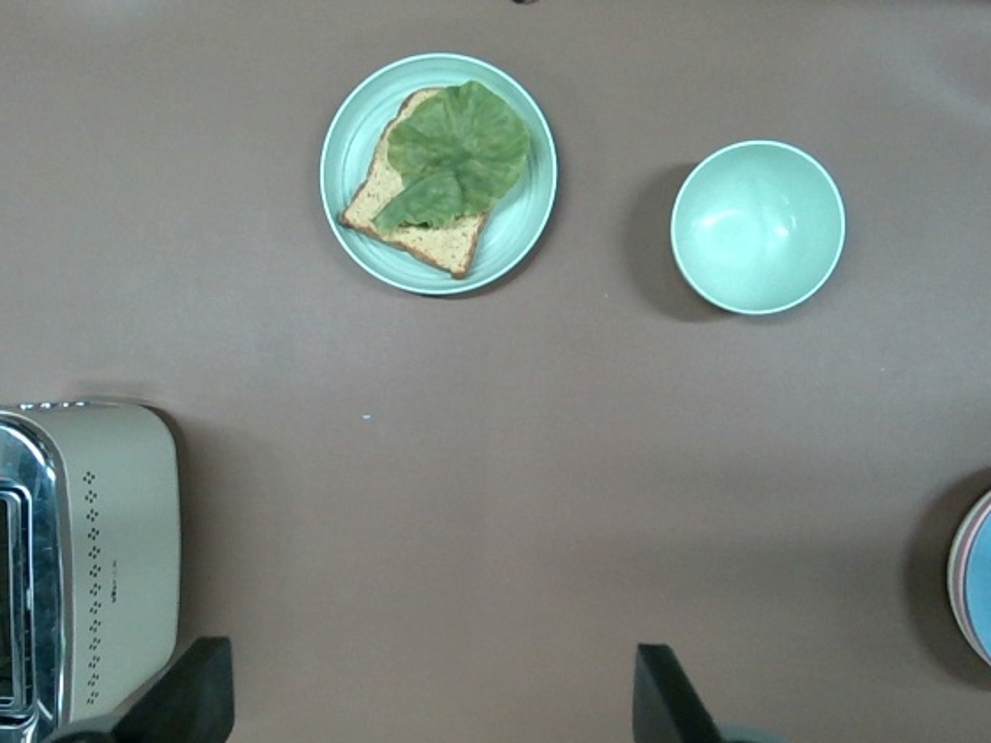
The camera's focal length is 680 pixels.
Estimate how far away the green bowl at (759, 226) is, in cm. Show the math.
Physical span ≈ 13.8 cm
Edge pixels: (757, 141), (757, 314)
Span in pixels = 314 − 141 = 173 px
Depth = focal length × physical span / span in pixels = 680 × 13.8 / 173 = 54.2 cm
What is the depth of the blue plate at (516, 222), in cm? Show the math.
Physical span ≈ 20.3 cm
Edge pixels: (439, 53), (439, 294)
Span in pixels = 294 − 53 = 241 px
Depth = focal length × physical span / span in pixels = 680 × 20.3 / 241 = 57.3 cm
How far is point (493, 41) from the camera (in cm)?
58.6
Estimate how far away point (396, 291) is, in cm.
59.9
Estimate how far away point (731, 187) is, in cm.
56.9
